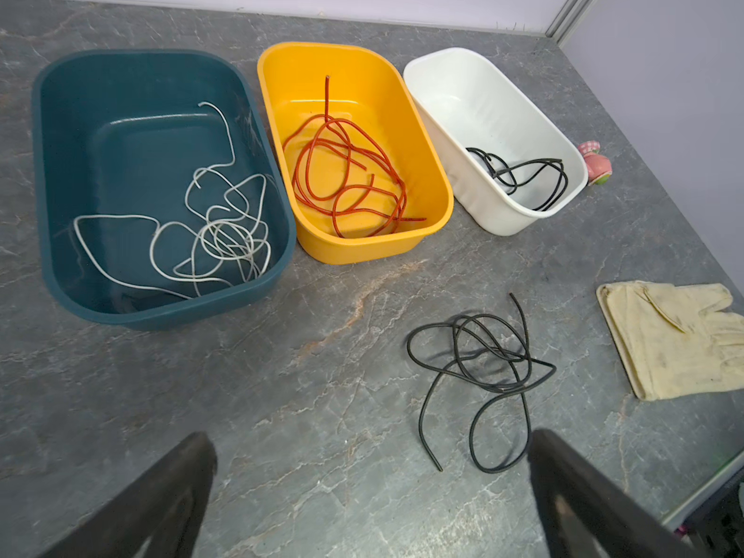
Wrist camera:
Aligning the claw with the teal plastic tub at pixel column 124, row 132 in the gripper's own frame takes 24.0 centimetres to the left and 6.0 centimetres up.
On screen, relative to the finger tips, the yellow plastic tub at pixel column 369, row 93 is higher.
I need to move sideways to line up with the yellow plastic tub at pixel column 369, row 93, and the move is 1.2 centimetres to the right.
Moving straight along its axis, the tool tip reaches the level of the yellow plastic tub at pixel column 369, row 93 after 40.3 centimetres.
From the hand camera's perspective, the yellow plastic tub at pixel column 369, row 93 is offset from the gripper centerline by 9.5 centimetres up.
